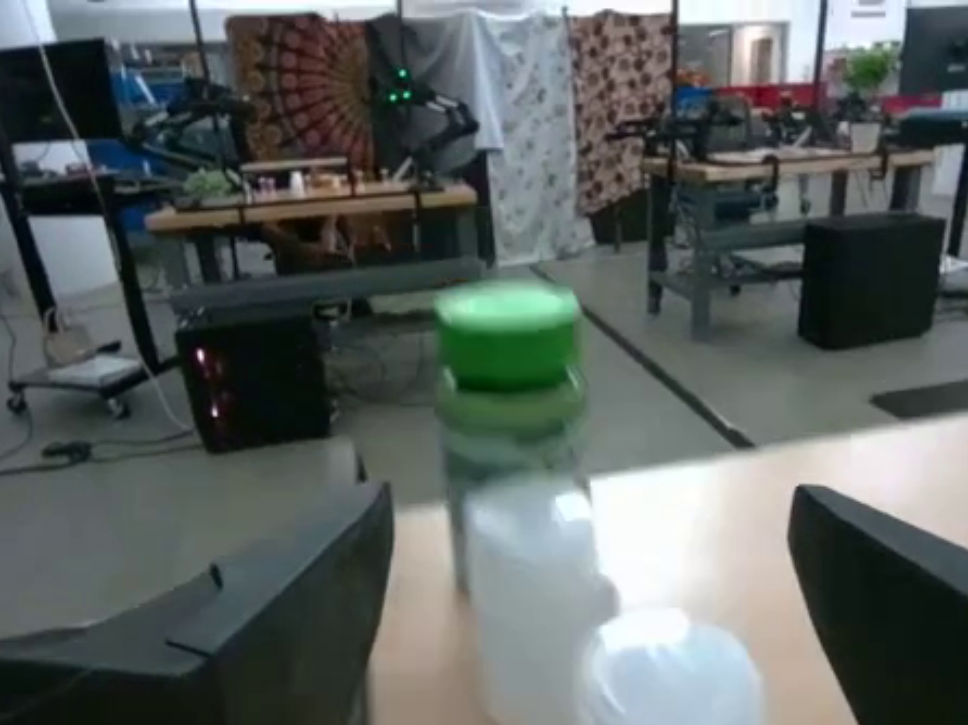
<question>Closer to the jaws, the green-capped bottle @ 511,372 or is it the white bottles @ 537,608? Reply in plain English.</question>
<answer>That would be the white bottles.</answer>
